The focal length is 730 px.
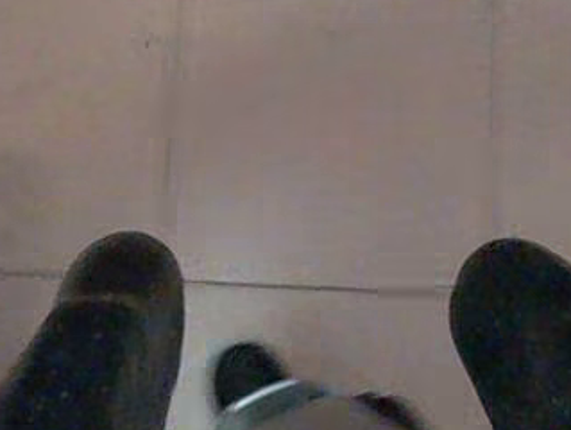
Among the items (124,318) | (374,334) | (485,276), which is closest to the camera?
(124,318)

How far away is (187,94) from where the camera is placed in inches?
25.35

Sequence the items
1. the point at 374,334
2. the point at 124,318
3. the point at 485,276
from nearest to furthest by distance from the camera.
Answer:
the point at 124,318 → the point at 485,276 → the point at 374,334

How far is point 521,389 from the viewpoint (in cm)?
8.2

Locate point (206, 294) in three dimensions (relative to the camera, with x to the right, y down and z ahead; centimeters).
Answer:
(-6.8, 6.9, 62.6)

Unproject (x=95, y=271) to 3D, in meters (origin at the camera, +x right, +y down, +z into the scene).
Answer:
(-0.023, 0.007, 0.087)

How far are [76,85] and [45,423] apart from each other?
621 mm

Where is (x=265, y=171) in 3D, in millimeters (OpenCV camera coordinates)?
(-18, -39, 637)

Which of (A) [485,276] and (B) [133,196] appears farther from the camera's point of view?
(B) [133,196]

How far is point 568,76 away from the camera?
0.648m

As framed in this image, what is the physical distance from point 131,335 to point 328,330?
56.0cm

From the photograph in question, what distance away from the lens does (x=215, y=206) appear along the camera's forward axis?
633mm

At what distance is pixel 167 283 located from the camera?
0.307 ft

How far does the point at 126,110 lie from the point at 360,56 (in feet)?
0.702

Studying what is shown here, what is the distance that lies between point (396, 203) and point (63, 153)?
29.6 centimetres

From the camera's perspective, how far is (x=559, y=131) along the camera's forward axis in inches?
25.31

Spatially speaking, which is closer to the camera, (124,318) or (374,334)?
(124,318)

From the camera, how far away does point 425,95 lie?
0.645 meters

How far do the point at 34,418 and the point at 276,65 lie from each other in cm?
60.4

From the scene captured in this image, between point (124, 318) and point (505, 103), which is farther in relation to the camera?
point (505, 103)

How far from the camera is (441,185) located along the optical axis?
63.6cm

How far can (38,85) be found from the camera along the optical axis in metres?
0.645

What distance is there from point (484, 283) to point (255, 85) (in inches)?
22.24
